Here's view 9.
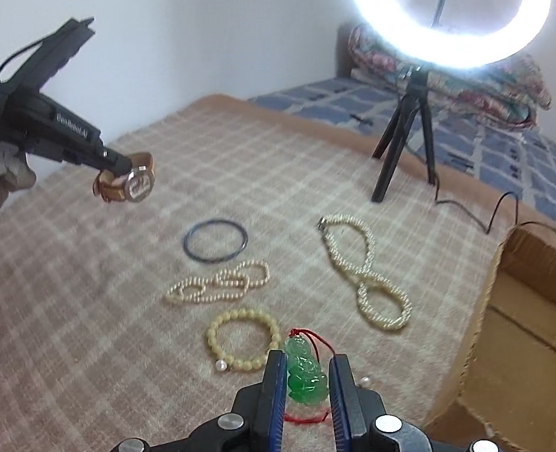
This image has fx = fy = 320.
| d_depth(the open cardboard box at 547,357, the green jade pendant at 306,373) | 115 mm |
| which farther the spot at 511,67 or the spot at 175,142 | the spot at 511,67 |
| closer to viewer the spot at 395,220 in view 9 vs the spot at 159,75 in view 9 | the spot at 395,220 in view 9 |
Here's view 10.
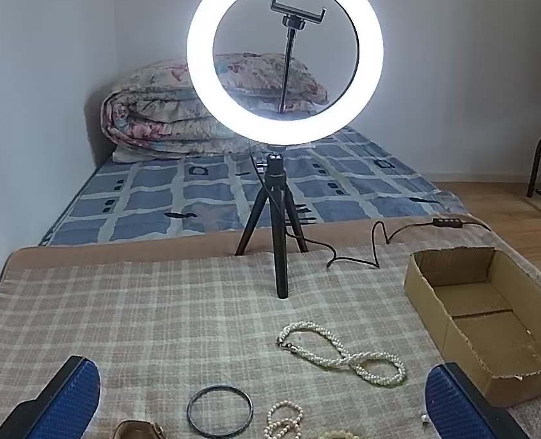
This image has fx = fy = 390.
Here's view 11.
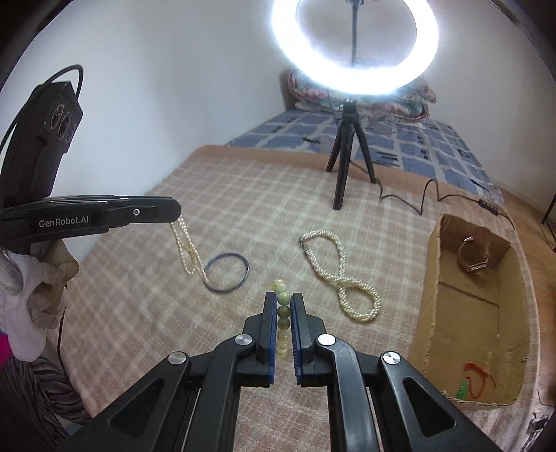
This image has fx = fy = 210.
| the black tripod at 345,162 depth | 354 mm |
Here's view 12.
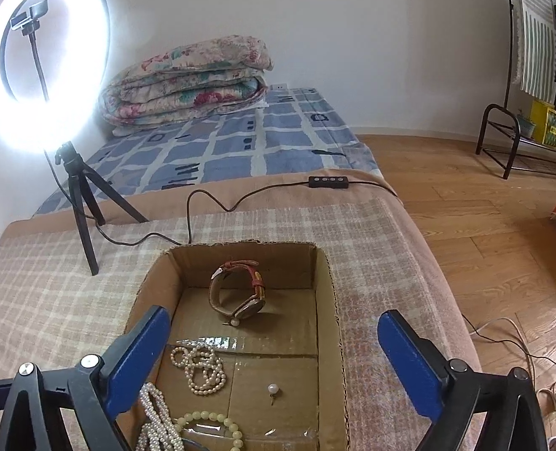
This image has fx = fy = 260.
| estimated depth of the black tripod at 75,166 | 288 mm |
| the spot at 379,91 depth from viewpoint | 1330 mm |
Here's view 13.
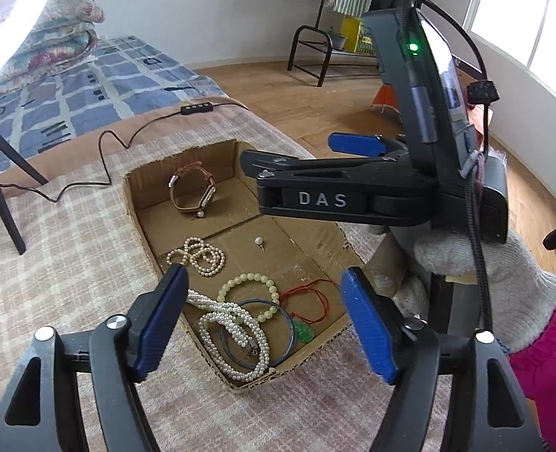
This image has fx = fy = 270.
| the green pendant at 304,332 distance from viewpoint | 249 mm |
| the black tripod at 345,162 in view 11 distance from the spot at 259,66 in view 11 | 773 mm |
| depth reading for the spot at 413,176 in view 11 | 437 mm |
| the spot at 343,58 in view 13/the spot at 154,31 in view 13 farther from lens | the spot at 343,58 in view 13 |
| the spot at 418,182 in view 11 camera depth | 418 mm |
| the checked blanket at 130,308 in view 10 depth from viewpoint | 527 mm |
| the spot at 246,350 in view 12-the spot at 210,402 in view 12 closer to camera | the spot at 210,402 in view 12 |
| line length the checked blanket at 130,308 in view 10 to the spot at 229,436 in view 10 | 259 mm |
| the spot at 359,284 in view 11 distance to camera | 261 mm |
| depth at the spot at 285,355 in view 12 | 217 mm |
